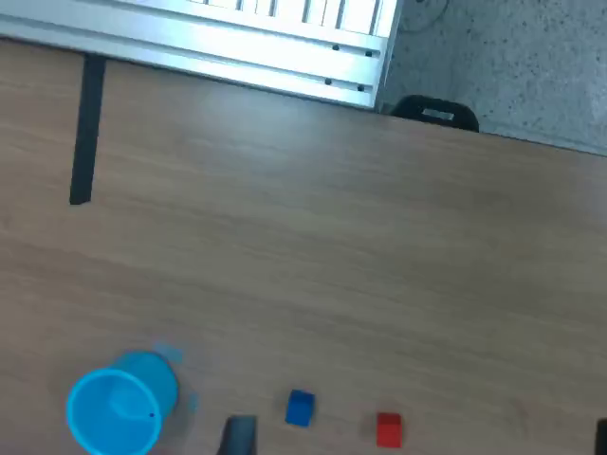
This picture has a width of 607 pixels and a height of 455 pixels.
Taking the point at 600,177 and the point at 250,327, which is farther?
the point at 250,327

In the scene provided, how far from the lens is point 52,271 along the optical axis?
0.646 m

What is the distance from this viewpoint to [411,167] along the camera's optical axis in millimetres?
577

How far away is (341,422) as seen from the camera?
63.2 centimetres

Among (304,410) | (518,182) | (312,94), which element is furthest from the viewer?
(304,410)

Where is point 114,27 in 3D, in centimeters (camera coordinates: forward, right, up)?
(53.0, -17.1, 18.4)

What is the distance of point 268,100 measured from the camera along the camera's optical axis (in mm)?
584

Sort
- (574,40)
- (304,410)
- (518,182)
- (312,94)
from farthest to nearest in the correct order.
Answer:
1. (574,40)
2. (304,410)
3. (518,182)
4. (312,94)

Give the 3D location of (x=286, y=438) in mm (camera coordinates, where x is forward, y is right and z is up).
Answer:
(643, -17, -231)

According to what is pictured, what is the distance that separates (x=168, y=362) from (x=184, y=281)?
96mm

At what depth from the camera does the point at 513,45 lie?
1.261 metres

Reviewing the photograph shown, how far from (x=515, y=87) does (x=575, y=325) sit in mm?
830

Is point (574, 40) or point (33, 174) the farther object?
point (574, 40)

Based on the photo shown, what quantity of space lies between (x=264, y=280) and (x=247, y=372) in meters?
0.106

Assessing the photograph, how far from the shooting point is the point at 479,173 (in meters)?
0.569

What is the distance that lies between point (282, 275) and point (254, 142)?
0.142 metres

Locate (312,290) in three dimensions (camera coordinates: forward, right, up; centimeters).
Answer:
(61.1, 1.0, -6.5)

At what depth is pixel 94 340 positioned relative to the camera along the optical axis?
654mm

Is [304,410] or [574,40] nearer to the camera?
[304,410]

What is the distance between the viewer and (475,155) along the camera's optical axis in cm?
56.7

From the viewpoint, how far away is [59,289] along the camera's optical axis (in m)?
0.649

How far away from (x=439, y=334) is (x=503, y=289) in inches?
3.08

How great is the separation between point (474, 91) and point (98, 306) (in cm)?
96.8
